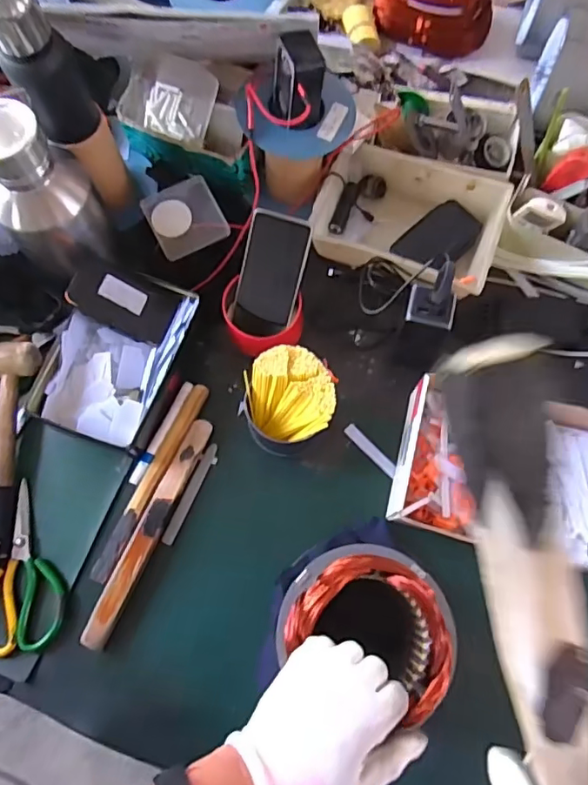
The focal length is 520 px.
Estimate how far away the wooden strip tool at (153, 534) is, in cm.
61.5
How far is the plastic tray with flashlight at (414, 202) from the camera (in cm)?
73.1
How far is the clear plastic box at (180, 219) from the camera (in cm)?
72.7
